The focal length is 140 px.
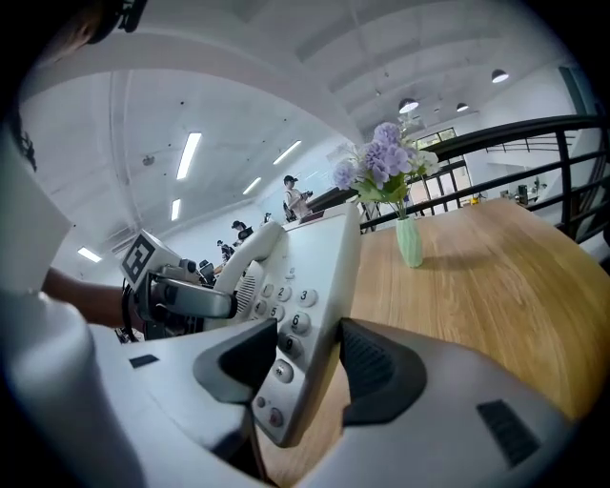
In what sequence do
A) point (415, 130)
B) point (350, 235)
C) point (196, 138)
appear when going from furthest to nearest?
point (415, 130) > point (196, 138) > point (350, 235)

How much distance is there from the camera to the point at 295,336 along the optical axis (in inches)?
3.65

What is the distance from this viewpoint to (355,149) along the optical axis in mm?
231

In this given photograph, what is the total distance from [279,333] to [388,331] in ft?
0.245

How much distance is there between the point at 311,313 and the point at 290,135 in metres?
5.540

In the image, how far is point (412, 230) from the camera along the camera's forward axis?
279 mm

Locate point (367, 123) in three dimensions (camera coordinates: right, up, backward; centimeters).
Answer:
(209.1, 435.6, -388.7)

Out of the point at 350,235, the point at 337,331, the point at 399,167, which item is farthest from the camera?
the point at 399,167

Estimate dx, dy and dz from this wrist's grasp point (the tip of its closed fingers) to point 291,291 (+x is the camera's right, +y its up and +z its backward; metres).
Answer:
(-0.006, 0.019, -0.004)

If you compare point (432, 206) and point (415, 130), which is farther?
point (415, 130)

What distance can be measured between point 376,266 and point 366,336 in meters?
0.383

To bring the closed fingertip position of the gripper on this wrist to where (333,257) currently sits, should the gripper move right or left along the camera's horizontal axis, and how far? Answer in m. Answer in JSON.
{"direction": "right", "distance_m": 0.026}

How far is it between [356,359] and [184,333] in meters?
0.207

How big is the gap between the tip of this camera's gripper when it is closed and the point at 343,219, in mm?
86

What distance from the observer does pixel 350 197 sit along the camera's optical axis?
0.709m

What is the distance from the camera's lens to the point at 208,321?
5.19 inches

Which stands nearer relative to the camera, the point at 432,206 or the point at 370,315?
the point at 370,315

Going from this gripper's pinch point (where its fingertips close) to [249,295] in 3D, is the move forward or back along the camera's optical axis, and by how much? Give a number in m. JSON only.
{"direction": "forward", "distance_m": 0.025}

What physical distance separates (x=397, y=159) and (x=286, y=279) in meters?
0.241

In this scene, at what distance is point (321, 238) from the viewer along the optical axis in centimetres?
12.0

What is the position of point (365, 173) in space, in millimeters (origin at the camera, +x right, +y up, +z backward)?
(105, 134, -233)

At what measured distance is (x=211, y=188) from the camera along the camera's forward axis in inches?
178.49

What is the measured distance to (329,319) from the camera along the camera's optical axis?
0.091 meters

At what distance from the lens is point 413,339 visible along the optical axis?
56 mm

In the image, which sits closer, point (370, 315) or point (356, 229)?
point (356, 229)

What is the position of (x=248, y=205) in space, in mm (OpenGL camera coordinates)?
(-2652, 1911, -6047)

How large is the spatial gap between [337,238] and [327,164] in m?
5.672
